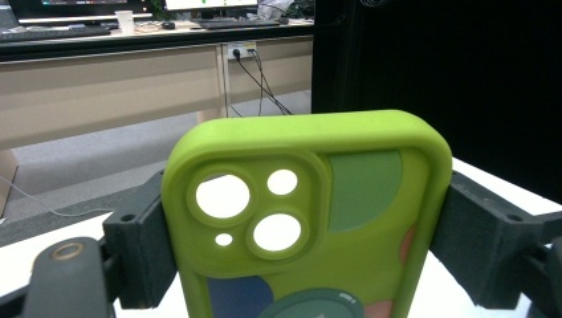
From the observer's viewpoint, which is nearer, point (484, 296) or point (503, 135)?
point (484, 296)

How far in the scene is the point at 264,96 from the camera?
179.6 centimetres

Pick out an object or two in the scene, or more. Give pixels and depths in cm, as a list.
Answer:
- green phone case [312, 219]: 7.9 cm

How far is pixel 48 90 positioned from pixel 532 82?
1804 millimetres

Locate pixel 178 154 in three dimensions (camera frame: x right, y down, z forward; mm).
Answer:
(-25, -1, 70)

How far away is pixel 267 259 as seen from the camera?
0.08 metres

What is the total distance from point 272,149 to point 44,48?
1.18m

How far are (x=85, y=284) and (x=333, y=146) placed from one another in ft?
0.19

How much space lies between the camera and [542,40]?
0.80 m

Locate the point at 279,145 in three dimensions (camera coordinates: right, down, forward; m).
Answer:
(0.000, -0.003, 0.069)

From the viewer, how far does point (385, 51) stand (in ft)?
4.07

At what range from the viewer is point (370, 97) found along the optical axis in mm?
1392

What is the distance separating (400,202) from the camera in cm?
8.1

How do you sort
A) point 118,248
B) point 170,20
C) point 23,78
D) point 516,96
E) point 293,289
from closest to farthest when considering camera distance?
point 118,248 < point 293,289 < point 516,96 < point 23,78 < point 170,20

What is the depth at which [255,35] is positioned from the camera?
1141mm

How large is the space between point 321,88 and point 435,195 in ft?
4.62

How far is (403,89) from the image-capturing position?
1.23 m

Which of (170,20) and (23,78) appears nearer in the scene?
(23,78)
